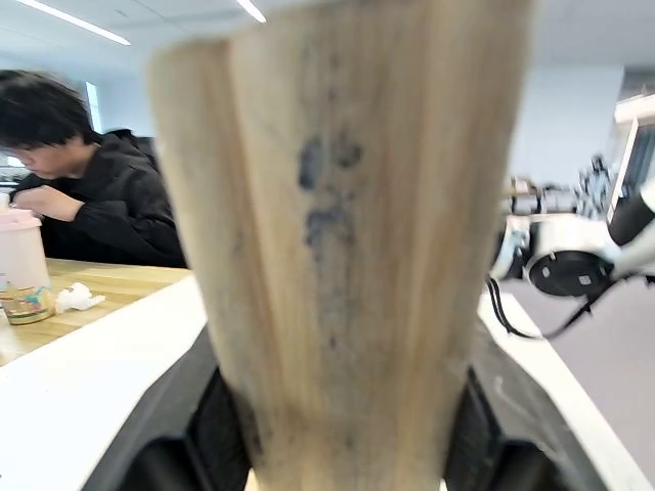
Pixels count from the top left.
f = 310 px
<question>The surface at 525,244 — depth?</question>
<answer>330mm.</answer>
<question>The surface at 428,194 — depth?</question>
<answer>49mm.</answer>
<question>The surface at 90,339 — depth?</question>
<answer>407mm.</answer>
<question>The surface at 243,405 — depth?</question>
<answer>61mm.</answer>
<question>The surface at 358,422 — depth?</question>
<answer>60mm.</answer>
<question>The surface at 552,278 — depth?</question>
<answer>315mm.</answer>
